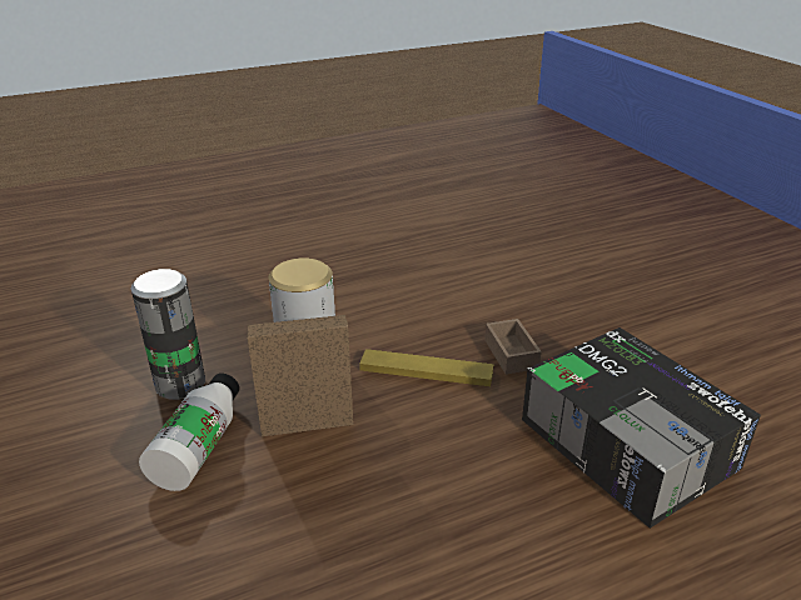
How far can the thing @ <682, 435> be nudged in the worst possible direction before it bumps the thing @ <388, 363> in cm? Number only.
6.0
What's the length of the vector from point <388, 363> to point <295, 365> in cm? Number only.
15.0
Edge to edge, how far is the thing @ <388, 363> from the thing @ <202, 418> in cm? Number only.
13.5
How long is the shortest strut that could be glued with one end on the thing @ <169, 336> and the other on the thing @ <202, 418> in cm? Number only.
2.4
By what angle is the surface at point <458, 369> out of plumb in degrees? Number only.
88
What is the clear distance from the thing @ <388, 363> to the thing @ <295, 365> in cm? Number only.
7.0
